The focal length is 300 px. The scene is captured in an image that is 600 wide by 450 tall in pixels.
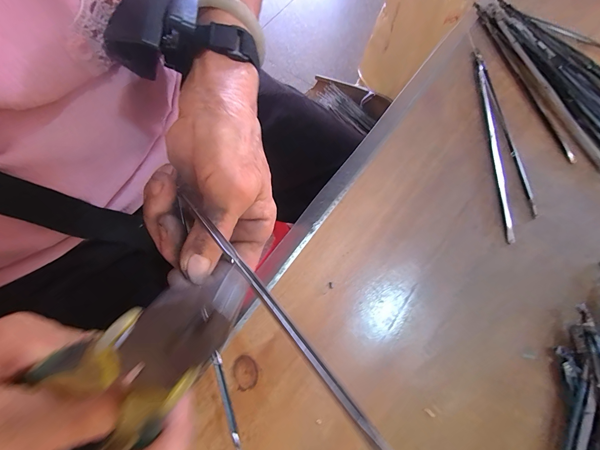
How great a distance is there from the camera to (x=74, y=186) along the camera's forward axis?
221 mm

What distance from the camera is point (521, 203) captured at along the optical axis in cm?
23.8

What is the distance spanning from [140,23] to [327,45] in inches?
47.22

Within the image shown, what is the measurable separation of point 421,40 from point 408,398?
0.819 m

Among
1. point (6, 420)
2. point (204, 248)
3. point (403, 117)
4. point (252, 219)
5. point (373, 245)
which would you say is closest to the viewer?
point (6, 420)

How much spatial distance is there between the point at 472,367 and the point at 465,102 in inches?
8.61

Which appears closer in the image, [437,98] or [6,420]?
[6,420]

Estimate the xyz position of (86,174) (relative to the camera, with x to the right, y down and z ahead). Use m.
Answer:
(-0.166, -0.039, 0.223)

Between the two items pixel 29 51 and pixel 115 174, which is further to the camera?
pixel 115 174

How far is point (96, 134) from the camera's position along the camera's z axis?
0.223 metres

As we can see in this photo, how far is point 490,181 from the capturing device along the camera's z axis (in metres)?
0.245

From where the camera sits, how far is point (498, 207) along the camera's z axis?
237mm

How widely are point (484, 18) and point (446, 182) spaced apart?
192mm

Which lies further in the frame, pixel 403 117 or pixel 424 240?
pixel 403 117

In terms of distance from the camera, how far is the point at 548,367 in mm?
200

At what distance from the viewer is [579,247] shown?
0.228 meters

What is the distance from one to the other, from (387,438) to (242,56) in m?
0.263

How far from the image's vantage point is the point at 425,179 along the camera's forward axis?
9.89 inches

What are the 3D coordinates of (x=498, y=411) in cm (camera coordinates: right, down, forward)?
(12.2, 11.6, 18.8)

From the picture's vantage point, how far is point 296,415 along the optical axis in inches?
7.36

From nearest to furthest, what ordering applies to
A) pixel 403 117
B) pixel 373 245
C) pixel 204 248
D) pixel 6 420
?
1. pixel 6 420
2. pixel 204 248
3. pixel 373 245
4. pixel 403 117

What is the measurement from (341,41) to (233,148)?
1.222 m

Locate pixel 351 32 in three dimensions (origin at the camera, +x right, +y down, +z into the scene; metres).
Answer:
(0.198, -0.746, 1.155)
